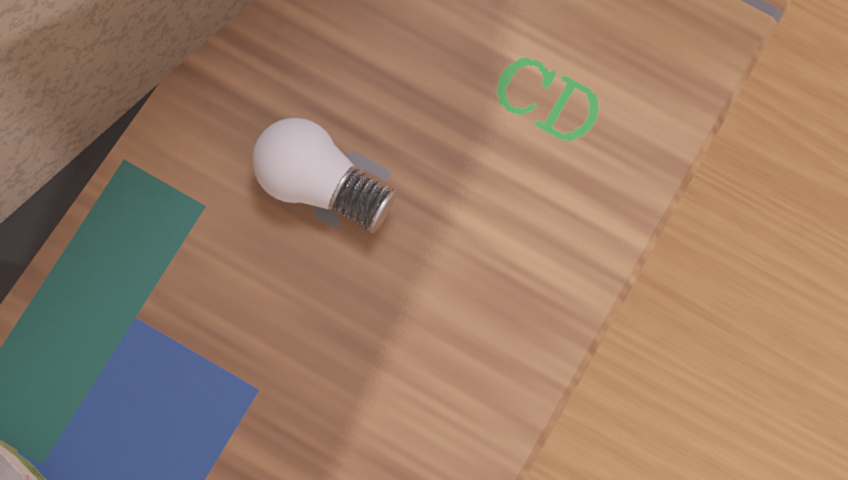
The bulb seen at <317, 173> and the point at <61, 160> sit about 6.4 cm from each other.
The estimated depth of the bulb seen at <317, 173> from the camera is 34.1 cm.
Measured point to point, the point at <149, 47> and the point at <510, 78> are 8.8 cm apart.
